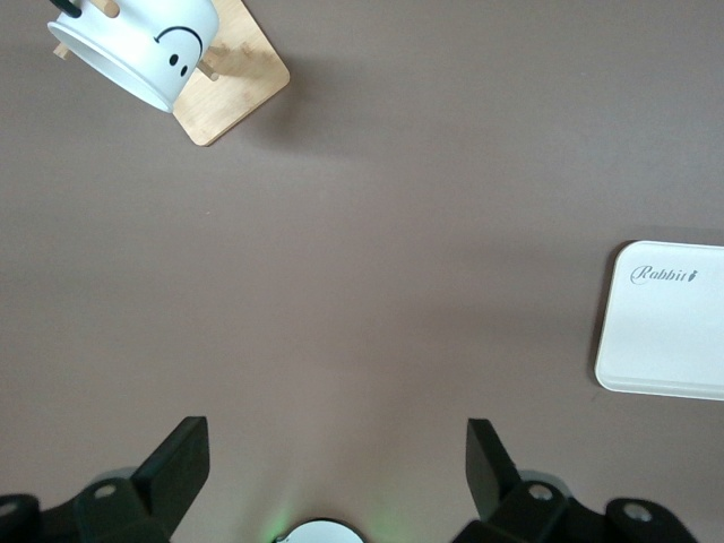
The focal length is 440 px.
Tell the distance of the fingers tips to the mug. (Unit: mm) 308
